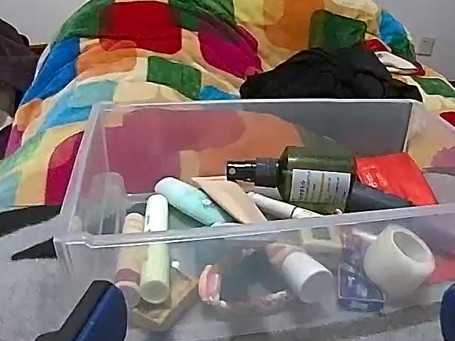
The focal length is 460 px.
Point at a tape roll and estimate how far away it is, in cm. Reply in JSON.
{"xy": [399, 257], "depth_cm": 22.4}
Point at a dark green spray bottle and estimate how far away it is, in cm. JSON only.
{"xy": [311, 173], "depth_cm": 31.9}
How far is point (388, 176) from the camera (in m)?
0.343
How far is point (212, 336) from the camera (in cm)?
21.9
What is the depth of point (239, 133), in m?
0.337
